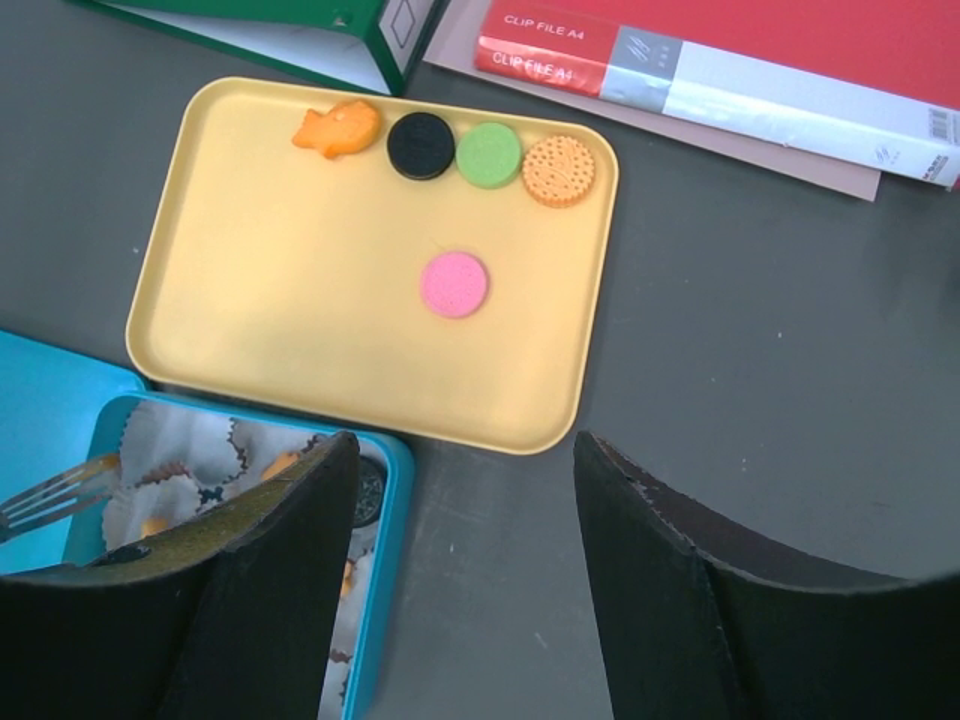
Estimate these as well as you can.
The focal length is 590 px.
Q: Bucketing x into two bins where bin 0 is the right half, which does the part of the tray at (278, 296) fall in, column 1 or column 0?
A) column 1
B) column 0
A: A
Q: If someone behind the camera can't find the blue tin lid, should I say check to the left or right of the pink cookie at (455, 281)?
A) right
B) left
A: B
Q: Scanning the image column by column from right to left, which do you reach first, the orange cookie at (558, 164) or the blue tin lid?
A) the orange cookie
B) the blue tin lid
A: A
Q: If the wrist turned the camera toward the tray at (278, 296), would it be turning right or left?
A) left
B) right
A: A
